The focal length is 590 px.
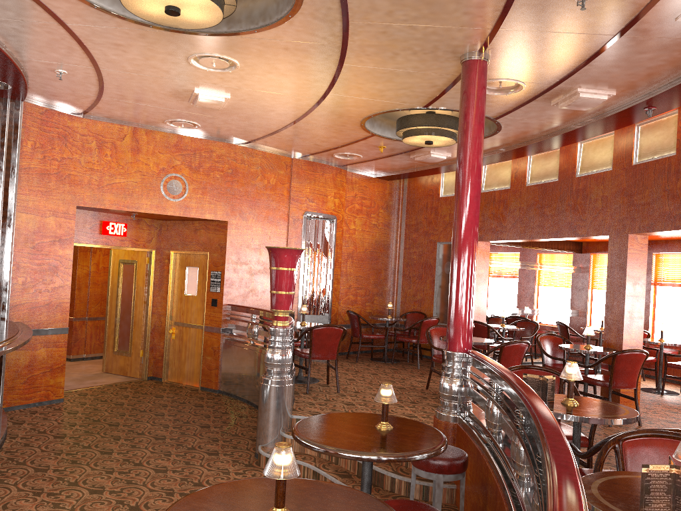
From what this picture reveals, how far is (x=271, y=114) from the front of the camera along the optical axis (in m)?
6.89

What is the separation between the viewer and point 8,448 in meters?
5.47

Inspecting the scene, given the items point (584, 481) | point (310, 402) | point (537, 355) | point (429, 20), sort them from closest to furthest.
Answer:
point (584, 481) → point (429, 20) → point (310, 402) → point (537, 355)

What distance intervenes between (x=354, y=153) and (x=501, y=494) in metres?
6.44

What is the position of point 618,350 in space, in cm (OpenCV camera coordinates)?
(314, 99, 666)

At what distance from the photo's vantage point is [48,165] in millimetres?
7040

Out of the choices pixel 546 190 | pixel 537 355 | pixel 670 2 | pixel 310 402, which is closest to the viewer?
pixel 670 2

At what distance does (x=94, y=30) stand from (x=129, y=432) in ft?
13.0

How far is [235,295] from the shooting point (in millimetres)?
8532

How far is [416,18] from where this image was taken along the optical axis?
410 cm

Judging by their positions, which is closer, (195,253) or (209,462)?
(209,462)

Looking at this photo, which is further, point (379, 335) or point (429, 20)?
point (379, 335)

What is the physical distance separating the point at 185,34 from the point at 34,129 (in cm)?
326

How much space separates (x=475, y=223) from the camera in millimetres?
4627

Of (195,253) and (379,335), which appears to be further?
(379,335)

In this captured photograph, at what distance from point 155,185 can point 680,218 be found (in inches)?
245

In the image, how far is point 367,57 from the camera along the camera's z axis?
4.88 metres

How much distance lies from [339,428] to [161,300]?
253 inches

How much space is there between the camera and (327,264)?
32.2 feet

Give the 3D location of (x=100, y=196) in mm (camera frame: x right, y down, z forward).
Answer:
(-3065, -855, 7518)

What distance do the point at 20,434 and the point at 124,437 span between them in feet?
3.32

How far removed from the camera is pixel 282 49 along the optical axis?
482 centimetres

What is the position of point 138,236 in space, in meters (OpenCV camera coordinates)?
(-3.00, -0.40, 8.76)
